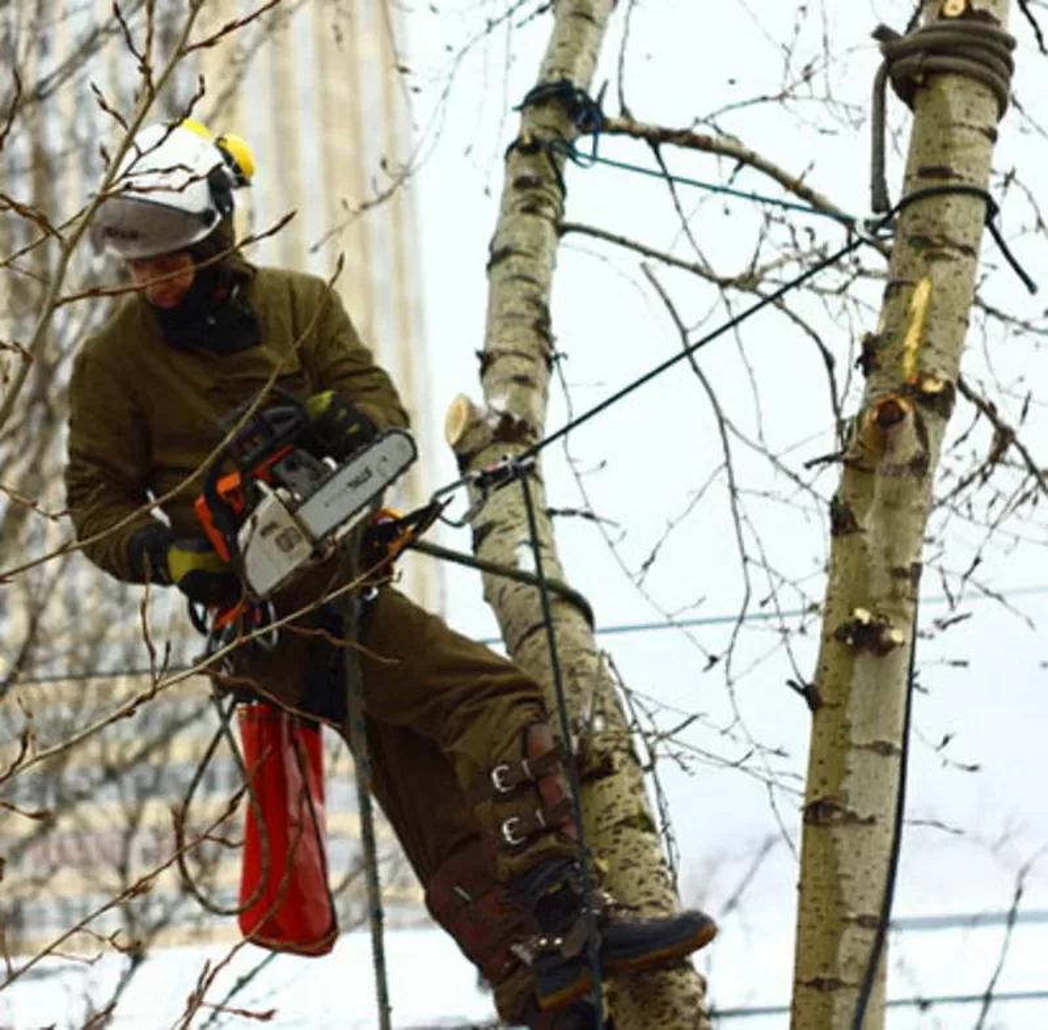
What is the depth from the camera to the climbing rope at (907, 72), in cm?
623.8
